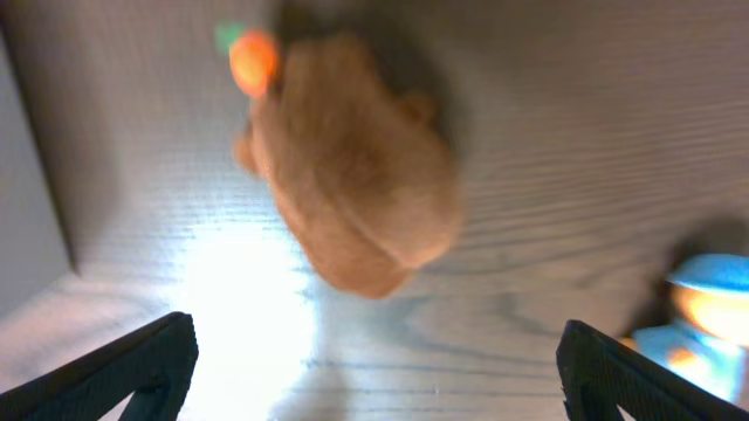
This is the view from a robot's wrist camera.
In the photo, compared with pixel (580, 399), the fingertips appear higher.
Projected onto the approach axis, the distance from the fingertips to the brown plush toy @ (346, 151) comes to 6.2cm.
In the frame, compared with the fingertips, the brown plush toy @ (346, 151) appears higher.
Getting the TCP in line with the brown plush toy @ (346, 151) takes 0.9cm left and 3.3cm up.
